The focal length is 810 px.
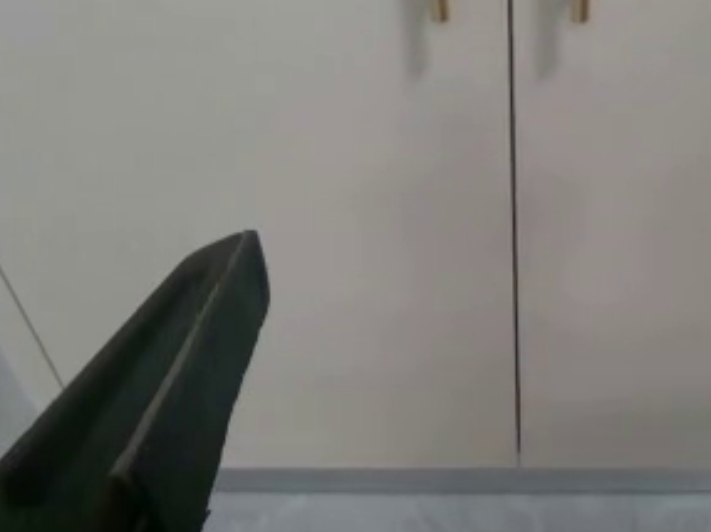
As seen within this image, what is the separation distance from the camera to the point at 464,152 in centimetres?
55.5

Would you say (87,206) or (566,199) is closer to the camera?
(566,199)

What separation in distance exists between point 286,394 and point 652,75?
1.362ft

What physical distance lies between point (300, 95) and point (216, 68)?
0.054 m

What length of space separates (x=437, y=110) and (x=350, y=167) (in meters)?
0.077

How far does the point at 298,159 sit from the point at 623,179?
22.5 centimetres

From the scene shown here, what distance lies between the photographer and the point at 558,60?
0.501 meters

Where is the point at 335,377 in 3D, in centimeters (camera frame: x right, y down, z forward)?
(-1.5, 9.6, 71.1)

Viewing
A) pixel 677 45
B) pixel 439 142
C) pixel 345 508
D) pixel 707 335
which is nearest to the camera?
pixel 677 45

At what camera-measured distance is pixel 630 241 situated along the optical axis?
0.576 meters

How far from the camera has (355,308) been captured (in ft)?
2.161

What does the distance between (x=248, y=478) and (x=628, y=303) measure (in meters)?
0.482

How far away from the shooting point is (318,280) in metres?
0.648

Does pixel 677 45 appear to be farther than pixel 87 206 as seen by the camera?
No

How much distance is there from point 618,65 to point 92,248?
0.411 meters

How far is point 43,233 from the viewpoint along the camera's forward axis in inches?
25.99

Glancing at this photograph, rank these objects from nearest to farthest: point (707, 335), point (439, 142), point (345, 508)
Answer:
1. point (439, 142)
2. point (707, 335)
3. point (345, 508)

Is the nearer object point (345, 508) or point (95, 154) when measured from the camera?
point (95, 154)

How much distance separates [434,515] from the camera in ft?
2.791

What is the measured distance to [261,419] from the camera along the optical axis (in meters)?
0.758

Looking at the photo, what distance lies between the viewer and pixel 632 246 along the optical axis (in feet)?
1.900

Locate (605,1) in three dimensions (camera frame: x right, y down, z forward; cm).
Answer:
(14.9, -15.9, 47.2)

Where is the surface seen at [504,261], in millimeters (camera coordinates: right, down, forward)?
(112, -4, 607)
